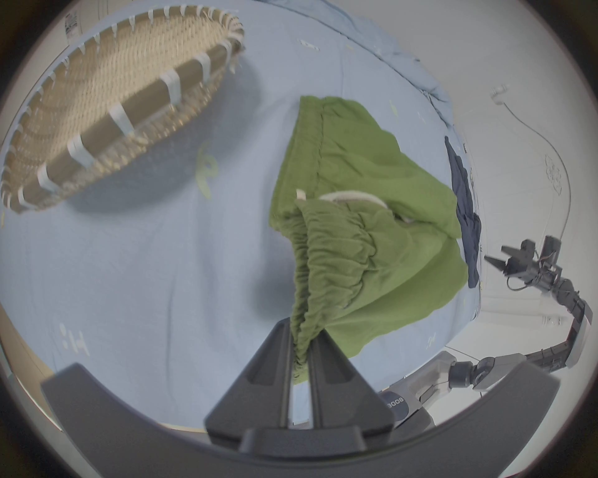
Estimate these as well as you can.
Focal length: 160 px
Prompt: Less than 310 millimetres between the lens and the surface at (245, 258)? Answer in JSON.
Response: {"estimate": true}

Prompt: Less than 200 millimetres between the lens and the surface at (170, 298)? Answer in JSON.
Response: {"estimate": true}

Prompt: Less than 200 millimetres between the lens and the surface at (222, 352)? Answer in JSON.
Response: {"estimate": true}

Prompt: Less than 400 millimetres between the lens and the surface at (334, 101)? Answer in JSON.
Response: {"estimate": true}

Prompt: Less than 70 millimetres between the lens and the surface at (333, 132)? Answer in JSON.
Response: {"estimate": false}

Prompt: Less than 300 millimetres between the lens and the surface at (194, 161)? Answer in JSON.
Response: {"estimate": true}

